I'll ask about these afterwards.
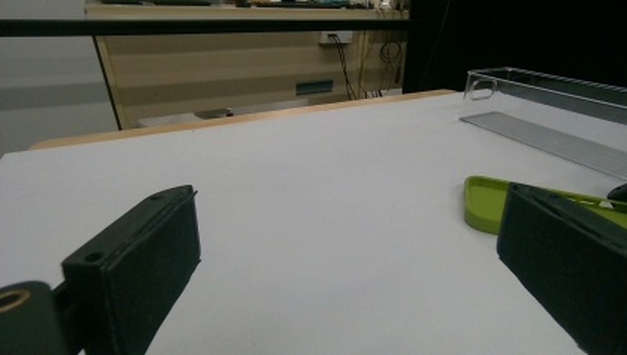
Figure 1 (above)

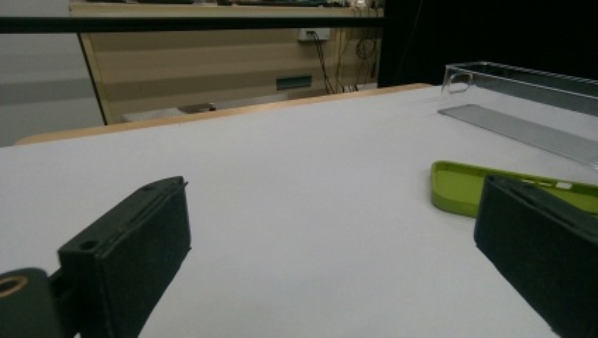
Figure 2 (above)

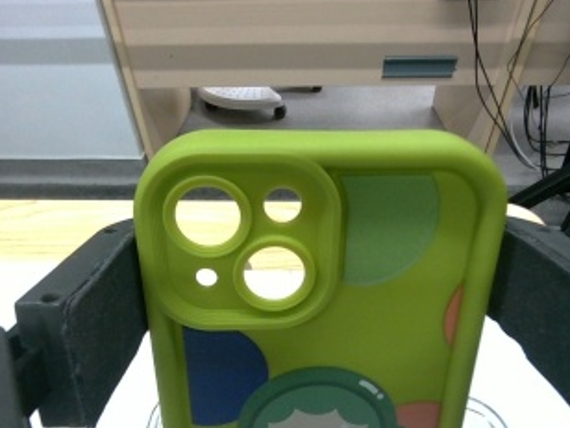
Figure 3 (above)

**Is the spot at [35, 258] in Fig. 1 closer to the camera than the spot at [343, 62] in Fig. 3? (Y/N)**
Y.

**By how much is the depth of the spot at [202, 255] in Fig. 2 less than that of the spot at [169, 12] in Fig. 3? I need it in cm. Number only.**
93.1

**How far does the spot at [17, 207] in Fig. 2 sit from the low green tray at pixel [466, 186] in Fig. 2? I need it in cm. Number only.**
39.1

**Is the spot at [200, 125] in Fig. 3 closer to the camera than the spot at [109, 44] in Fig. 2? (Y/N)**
N.

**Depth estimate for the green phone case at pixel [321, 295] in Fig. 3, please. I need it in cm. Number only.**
8.3

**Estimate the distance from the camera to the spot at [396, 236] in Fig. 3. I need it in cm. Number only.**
8.1

